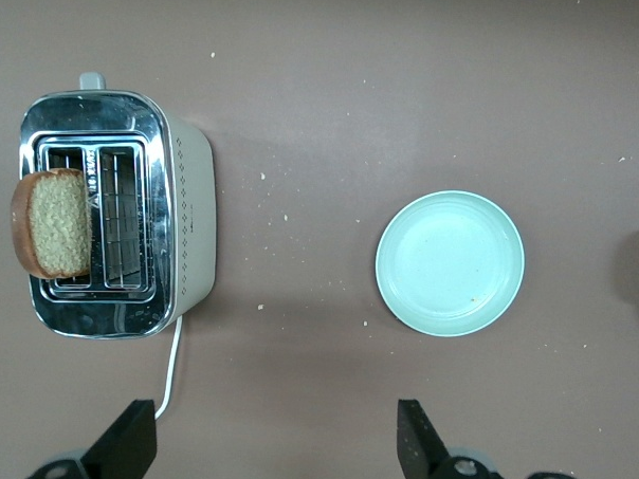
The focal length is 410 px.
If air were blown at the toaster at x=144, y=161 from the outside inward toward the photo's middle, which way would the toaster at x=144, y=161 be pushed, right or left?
right
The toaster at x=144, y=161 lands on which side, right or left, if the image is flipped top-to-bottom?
left
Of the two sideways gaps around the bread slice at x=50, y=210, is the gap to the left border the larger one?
no
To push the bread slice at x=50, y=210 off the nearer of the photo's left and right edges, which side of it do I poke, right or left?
right
